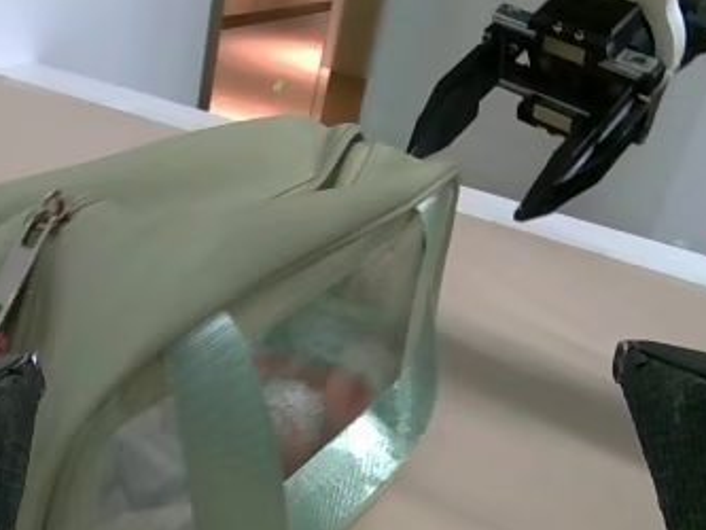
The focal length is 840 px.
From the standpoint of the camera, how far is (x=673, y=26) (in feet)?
1.22

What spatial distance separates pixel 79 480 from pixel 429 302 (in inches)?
7.30

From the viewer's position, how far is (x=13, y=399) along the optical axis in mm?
88

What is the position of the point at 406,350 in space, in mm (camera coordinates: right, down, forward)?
(20, 33, 327)

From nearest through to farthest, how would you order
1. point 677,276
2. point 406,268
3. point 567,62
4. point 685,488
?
point 685,488 → point 406,268 → point 567,62 → point 677,276

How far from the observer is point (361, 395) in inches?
12.12

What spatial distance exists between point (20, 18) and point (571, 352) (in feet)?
2.32

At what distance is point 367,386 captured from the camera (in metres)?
0.31

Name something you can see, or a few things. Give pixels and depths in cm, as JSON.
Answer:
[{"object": "woven strap", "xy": [227, 452], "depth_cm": 20.9}]

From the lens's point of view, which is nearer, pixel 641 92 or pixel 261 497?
pixel 261 497

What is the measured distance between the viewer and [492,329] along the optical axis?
546 millimetres

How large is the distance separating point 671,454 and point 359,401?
21.9 centimetres

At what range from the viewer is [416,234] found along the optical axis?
307 mm

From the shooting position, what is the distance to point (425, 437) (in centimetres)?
41.3

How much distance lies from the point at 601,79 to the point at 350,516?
217 mm

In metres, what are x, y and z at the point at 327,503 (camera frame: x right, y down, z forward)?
(-0.009, 0.085, 0.294)

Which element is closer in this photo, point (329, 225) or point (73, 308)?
point (73, 308)

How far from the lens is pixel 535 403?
0.47 meters
